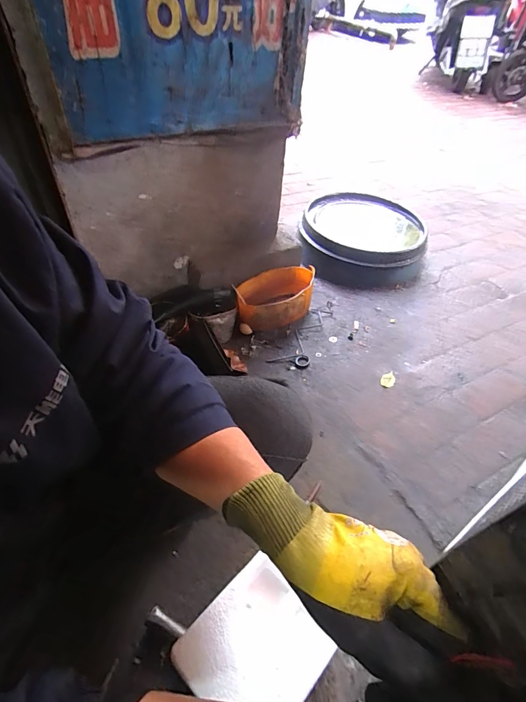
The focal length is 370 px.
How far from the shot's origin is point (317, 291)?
3.812 feet

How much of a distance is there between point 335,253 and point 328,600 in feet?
3.372

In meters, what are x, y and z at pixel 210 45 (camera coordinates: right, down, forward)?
(-0.091, -0.530, 0.657)

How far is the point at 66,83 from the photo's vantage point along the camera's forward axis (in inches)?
23.27

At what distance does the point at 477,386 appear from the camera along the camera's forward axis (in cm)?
91.4

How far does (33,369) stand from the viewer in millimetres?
216

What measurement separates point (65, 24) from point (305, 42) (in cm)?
41.1

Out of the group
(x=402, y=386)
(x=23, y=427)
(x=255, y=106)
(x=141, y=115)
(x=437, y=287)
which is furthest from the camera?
(x=437, y=287)

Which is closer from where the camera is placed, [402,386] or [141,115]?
[141,115]

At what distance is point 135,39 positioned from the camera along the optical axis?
601mm

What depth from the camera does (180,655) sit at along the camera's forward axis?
1.434 ft

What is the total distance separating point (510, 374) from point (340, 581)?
0.913 meters

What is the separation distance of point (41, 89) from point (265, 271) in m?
0.577

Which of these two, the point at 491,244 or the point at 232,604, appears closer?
the point at 232,604

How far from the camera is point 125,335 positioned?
1.030 ft

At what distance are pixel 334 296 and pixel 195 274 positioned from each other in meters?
0.445

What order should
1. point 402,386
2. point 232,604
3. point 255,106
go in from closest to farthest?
point 232,604, point 255,106, point 402,386

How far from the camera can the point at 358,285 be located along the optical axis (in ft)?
3.825

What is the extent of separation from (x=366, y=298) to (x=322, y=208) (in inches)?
15.56

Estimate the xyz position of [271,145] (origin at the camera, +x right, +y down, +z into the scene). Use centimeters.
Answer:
(1.9, -44.4, 81.5)

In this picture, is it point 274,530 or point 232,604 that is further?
point 232,604

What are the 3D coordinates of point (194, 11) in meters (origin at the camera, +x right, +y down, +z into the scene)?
(-0.112, -0.558, 0.624)

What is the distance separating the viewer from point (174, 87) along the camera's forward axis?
26.38 inches
